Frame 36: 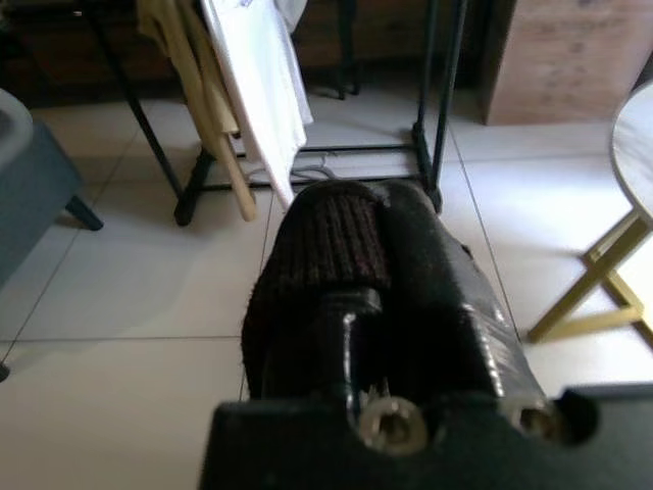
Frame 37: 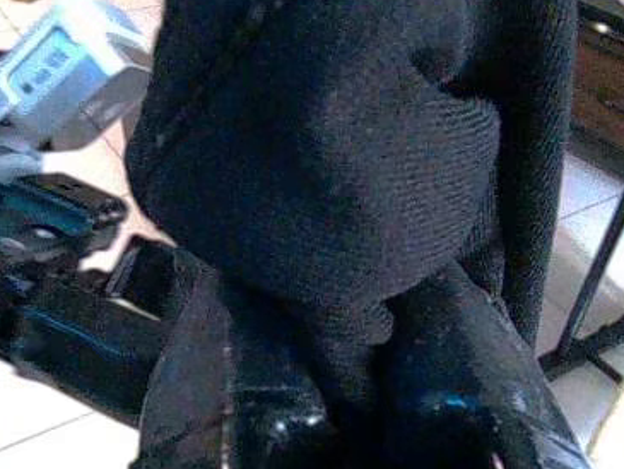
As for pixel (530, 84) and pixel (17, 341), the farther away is pixel (17, 341).
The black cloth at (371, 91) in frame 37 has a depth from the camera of 58 millimetres.
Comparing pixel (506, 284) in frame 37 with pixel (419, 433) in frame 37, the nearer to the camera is pixel (419, 433) in frame 37.
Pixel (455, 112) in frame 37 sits 63 millimetres from the camera.
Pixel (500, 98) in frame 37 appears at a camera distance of 69 millimetres.
